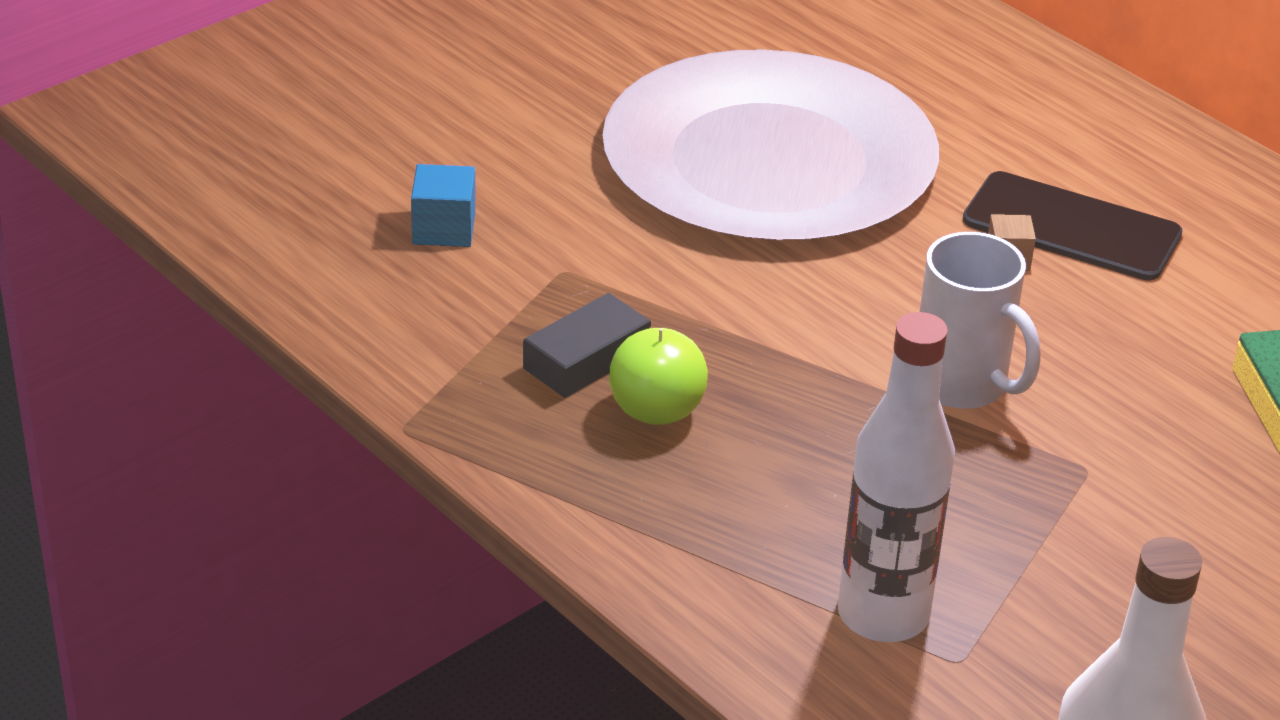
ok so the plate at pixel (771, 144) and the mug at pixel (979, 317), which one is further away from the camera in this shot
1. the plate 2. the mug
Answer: 1. the plate
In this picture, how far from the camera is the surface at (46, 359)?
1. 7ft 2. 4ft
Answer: 1. 7ft
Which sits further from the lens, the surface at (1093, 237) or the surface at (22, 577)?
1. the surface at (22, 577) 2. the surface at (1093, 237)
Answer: 1. the surface at (22, 577)
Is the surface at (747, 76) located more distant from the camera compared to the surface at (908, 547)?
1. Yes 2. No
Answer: 1. Yes
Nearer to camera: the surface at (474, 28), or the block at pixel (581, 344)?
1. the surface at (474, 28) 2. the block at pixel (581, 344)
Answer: 2. the block at pixel (581, 344)
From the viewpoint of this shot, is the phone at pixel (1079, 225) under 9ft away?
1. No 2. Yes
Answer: 2. Yes
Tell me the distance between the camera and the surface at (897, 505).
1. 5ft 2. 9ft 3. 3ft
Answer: 1. 5ft
